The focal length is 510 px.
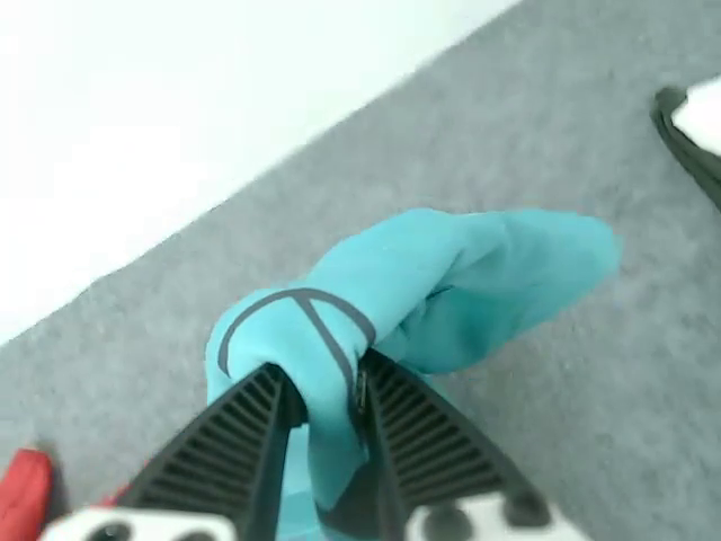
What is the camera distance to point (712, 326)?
0.341 m

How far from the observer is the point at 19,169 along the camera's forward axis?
40.7 cm

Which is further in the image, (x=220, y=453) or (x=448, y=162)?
(x=448, y=162)

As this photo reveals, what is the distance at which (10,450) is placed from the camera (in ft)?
1.447

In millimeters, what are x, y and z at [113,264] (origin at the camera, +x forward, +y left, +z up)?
(511, 246, 8)

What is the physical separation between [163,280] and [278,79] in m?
0.222

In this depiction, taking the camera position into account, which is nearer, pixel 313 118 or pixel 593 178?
pixel 593 178

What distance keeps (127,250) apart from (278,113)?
0.203 meters

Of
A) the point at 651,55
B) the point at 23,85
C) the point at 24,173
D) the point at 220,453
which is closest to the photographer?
the point at 220,453

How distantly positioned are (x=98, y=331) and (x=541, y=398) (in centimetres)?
39.9

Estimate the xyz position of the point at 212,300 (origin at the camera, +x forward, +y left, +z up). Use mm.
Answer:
(468, 135, -26)

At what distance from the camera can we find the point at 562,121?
1.517 feet

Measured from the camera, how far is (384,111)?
536 millimetres

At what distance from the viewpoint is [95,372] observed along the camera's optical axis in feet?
1.518

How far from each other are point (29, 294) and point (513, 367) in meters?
0.442

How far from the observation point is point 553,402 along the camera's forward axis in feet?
1.124

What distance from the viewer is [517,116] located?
0.480m

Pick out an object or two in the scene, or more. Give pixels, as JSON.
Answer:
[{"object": "teal shirt", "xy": [441, 293]}]
